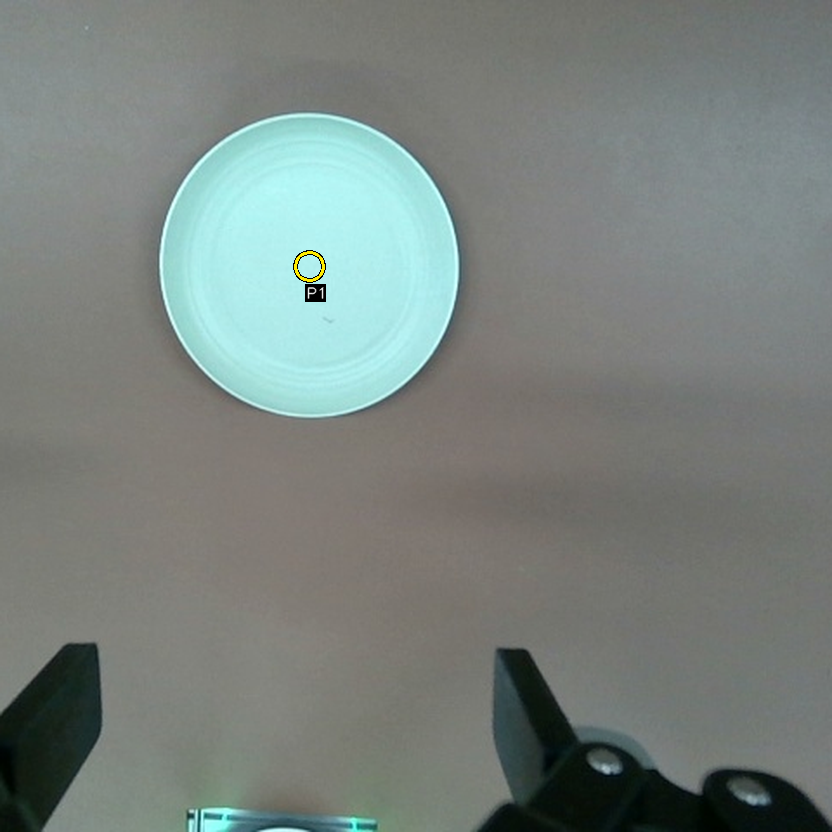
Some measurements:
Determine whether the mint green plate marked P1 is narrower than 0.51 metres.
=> Yes.
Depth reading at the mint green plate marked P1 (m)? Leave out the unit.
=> 0.521
